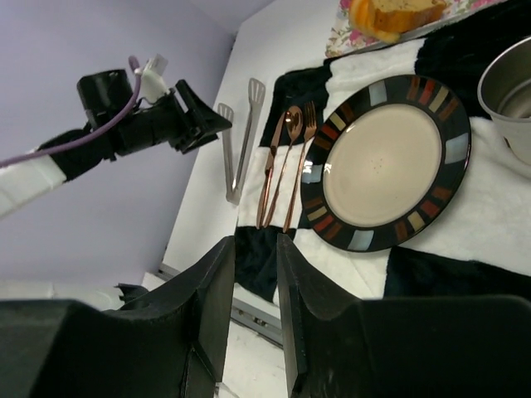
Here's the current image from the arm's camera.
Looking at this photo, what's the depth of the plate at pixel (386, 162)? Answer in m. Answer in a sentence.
Its depth is about 0.392 metres.
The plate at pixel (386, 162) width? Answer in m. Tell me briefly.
Somewhere near 0.216 metres.
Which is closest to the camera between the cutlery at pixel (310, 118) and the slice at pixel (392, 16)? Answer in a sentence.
The slice sits closer.
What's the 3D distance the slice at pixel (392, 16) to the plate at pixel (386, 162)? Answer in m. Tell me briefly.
About 0.189 metres apart.
